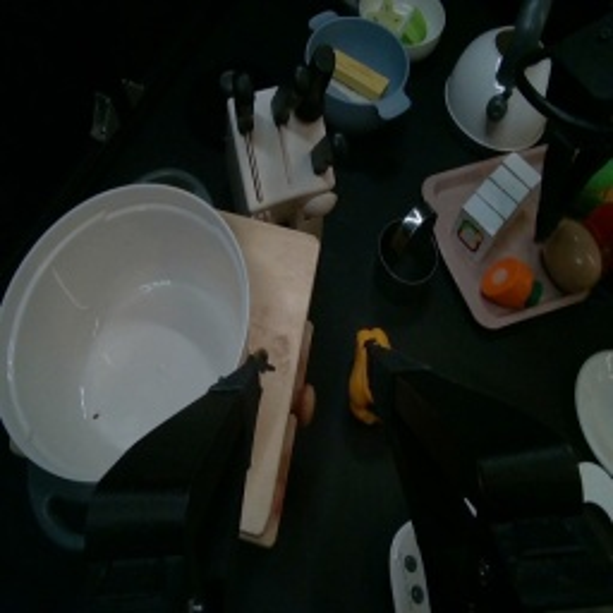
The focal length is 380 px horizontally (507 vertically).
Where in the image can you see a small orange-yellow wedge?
(360, 391)

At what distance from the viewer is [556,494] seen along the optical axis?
55 mm

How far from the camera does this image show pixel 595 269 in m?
0.409

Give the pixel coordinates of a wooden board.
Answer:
(283,288)

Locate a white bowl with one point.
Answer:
(120,324)

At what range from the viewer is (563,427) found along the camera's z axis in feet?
1.234
